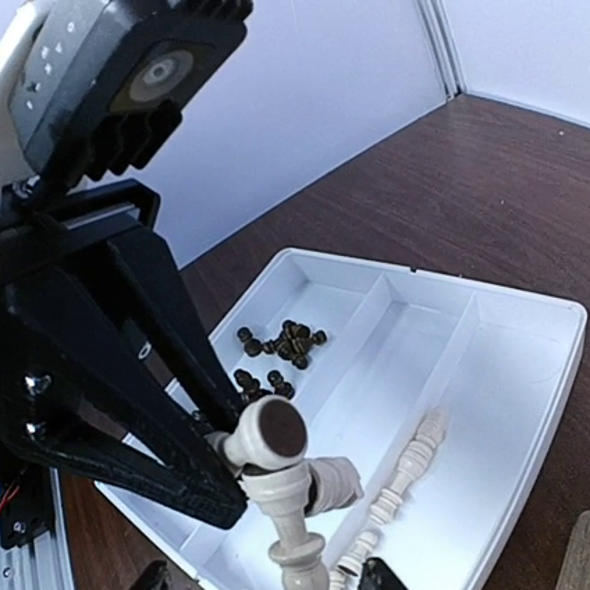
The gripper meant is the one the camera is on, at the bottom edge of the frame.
Q: side-to-side offset of the white tray seen at (420, 340) from fingertips
Give it in centimetres. Digits only. Positive means right.
A: 12.2
Q: How much further along its pointing direction must the tool tip go to reach the level of the white tray seen at (420, 340) in centimetres? Digits only.
A: 25.4
